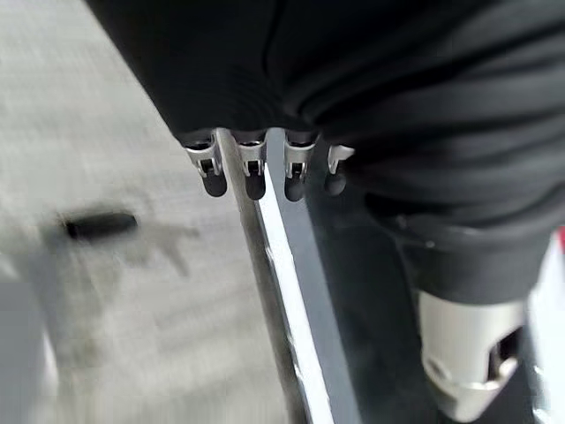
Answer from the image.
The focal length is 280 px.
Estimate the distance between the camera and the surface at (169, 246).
569 millimeters.
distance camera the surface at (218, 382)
577 millimeters.
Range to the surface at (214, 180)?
164 millimeters.
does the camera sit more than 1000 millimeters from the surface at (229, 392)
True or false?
False.
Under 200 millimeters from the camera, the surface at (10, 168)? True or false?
False.
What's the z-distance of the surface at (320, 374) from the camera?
519 millimeters.
